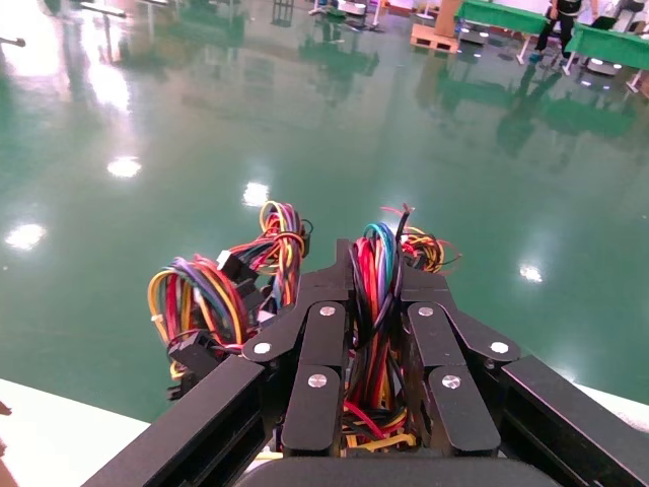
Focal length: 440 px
In camera coordinates, the surface at (x=588, y=314) has a depth of 1.9 meters.
With the surface at (x=73, y=336) set to zero depth, the surface at (x=30, y=163) sits at 0.7 meters.
Between the surface at (x=104, y=109) and the surface at (x=168, y=176), the object deeper in the scene is the surface at (x=104, y=109).
The estimated depth of the surface at (x=115, y=157) from the camera is 2.3 meters.
Measured in 3D, the distance from the surface at (x=115, y=157) to the surface at (x=104, y=109) is 0.6 meters.
From the lens, the surface at (x=572, y=232) is about 2.4 meters away.
The surface at (x=168, y=176) and the surface at (x=73, y=336) are 1.0 meters apart.
